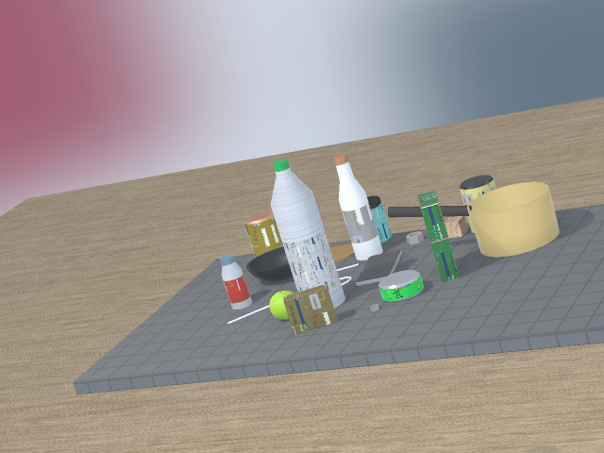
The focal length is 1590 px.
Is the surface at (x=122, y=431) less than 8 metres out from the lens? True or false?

True.

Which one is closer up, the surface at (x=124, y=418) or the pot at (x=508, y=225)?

The pot at (x=508, y=225).

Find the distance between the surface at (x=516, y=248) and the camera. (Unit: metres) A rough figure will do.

About 3.2 metres.

